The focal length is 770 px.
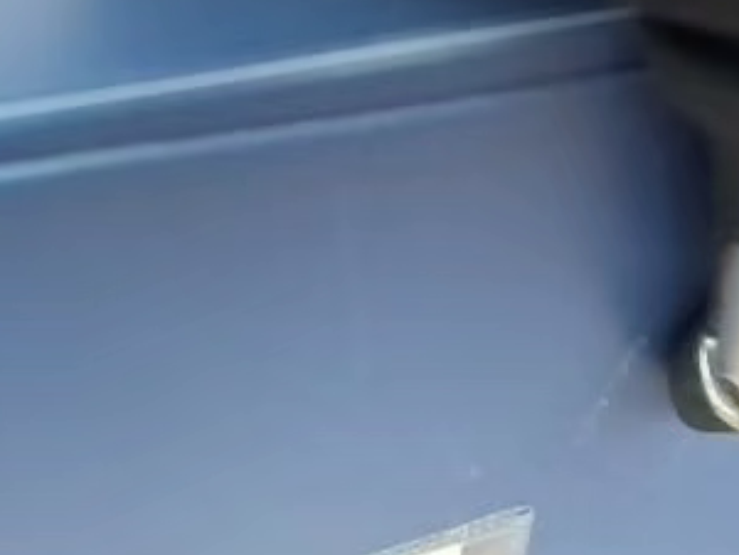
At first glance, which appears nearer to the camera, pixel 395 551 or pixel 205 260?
pixel 205 260

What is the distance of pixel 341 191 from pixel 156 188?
0.016 m

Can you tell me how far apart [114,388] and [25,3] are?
36mm

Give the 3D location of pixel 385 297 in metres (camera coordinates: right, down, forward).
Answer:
(0.002, 0.002, 0.078)

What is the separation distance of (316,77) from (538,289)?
0.110ft

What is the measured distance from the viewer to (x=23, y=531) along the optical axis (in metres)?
0.084

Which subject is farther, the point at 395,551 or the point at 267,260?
the point at 395,551

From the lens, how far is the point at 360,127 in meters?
0.066

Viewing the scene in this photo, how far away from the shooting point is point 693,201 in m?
0.077

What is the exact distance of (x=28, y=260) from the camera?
0.231 feet

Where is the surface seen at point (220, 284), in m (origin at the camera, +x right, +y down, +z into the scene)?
(-0.014, 0.001, 0.075)

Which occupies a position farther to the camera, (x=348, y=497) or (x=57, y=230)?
(x=348, y=497)

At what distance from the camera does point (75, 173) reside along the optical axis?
0.066m

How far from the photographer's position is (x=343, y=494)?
0.090m

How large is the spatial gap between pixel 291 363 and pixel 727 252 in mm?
46

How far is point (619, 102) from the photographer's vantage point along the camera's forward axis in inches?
2.68

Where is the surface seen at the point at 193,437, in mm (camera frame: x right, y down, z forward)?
(-18, 17, 83)

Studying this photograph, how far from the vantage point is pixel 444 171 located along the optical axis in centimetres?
7.0

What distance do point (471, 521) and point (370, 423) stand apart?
0.072 feet

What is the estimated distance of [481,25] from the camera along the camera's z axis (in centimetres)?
6.4

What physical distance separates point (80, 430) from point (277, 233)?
0.095ft
